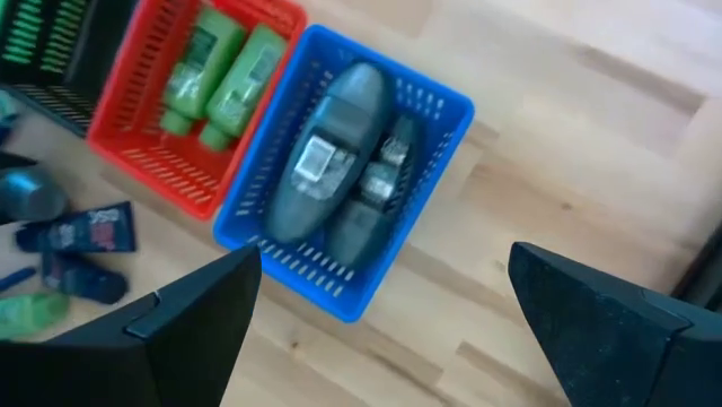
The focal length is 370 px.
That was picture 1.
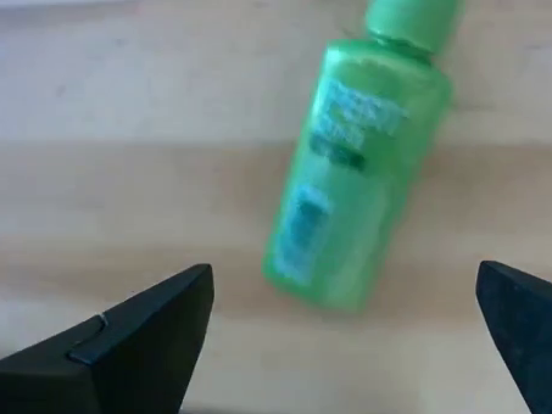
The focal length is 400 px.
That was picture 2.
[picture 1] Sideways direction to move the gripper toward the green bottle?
left
